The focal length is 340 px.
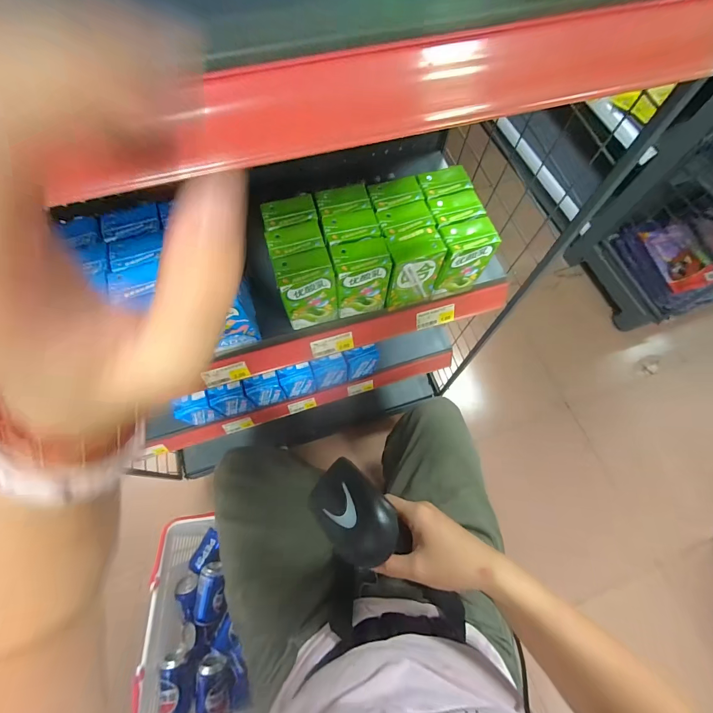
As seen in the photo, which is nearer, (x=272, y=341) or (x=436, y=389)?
(x=272, y=341)

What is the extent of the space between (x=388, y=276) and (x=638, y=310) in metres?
1.239

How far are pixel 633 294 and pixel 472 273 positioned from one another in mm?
1121

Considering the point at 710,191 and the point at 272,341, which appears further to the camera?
the point at 710,191

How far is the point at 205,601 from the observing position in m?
0.798

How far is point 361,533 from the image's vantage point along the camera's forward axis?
0.326 meters

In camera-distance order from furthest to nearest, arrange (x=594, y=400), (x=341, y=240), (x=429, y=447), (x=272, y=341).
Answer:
(x=594, y=400) → (x=429, y=447) → (x=272, y=341) → (x=341, y=240)

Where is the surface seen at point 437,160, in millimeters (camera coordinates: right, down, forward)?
(141, -340, 589)

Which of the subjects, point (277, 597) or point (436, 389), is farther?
point (436, 389)

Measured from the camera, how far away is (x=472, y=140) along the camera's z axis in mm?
521

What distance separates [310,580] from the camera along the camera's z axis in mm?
472

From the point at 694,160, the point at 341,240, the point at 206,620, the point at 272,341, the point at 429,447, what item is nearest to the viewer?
the point at 341,240

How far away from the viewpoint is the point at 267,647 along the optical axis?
0.443 m

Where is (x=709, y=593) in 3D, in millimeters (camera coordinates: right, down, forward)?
(1055, 708, 1013)

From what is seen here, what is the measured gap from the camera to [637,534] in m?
1.130

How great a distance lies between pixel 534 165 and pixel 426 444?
455 millimetres

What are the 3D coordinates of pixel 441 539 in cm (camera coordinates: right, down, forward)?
(8.1, 17.4, 32.2)

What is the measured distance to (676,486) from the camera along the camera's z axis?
1.105 m

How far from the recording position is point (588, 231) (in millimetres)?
1281

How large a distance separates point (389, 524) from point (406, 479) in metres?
0.290

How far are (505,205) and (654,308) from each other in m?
1.041

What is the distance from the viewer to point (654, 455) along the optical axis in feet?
3.804

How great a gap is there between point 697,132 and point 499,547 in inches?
46.49
